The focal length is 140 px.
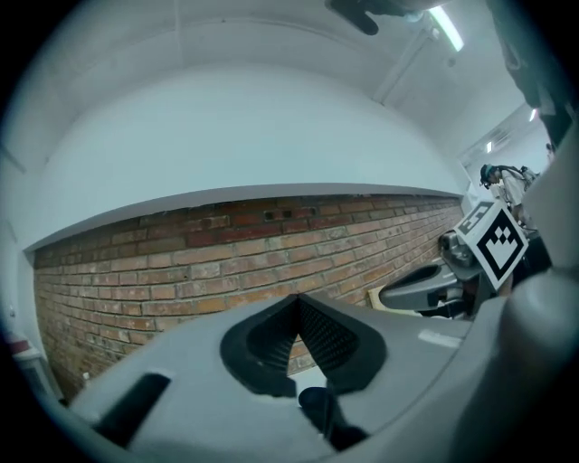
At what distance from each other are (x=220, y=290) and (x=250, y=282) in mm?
108

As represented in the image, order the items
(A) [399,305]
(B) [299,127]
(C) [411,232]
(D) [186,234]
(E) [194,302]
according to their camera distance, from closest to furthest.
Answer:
(A) [399,305] → (E) [194,302] → (D) [186,234] → (B) [299,127] → (C) [411,232]

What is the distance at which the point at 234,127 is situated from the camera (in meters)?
0.461

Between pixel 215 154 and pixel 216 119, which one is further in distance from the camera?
pixel 216 119

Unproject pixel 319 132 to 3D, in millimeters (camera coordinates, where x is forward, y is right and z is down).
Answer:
(569, 130, -469)

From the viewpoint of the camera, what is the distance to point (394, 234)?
690 mm

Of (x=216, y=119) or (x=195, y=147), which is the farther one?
(x=216, y=119)

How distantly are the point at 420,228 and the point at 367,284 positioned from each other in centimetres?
69.1

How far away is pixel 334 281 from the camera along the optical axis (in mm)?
521

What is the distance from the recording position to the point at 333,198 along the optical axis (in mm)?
644

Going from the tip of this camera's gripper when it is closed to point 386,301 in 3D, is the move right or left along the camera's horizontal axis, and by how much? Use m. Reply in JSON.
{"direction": "right", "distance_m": 0.117}

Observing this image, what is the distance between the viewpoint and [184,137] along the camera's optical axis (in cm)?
39.4

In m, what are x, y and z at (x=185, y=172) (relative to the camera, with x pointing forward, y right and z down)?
(0.360, -0.348, -0.188)

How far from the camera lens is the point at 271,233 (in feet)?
1.703

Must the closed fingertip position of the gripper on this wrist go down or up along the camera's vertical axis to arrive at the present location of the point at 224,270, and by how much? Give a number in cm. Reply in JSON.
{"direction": "down", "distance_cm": 9.0}

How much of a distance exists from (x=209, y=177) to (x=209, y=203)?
0.483ft

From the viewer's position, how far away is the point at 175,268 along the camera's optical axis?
394 millimetres

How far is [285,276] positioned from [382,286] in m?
0.436

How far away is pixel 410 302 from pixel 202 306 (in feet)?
1.803

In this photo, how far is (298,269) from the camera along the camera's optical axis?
50.2 cm

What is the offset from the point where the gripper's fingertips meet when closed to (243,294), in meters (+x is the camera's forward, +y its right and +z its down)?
(0.320, -0.176, 0.169)

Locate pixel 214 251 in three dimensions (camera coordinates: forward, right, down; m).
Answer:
(0.448, -0.279, 0.079)

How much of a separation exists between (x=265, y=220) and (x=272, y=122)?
445mm

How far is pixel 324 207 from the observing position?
0.615 metres

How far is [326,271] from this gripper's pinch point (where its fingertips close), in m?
0.451

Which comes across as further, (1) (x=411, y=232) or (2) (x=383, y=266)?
(1) (x=411, y=232)

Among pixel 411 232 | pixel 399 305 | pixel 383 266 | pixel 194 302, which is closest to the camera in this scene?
pixel 399 305
